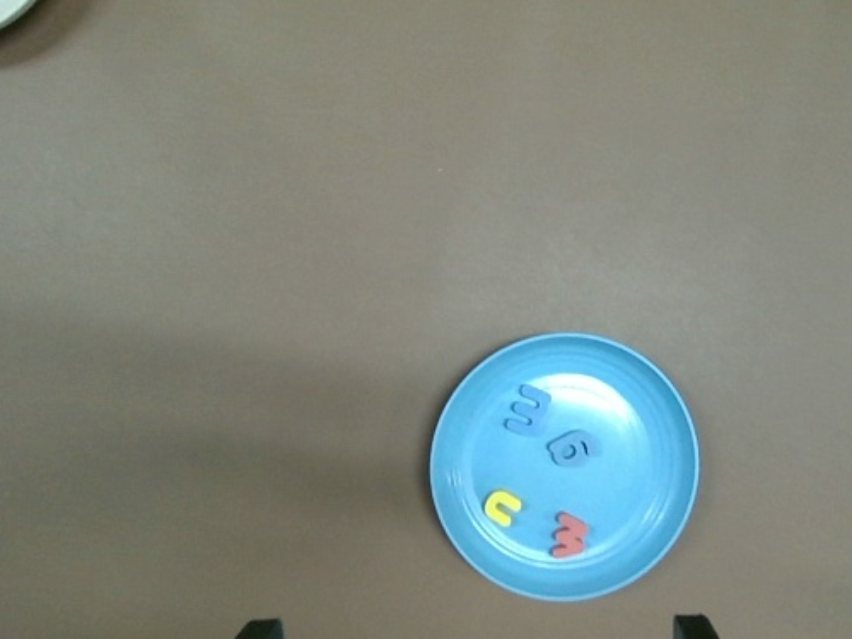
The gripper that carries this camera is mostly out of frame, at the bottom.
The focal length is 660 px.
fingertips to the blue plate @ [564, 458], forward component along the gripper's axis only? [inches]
about 13.0 in
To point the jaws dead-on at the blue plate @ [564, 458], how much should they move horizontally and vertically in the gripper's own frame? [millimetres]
right: 44 mm and down: 34 mm
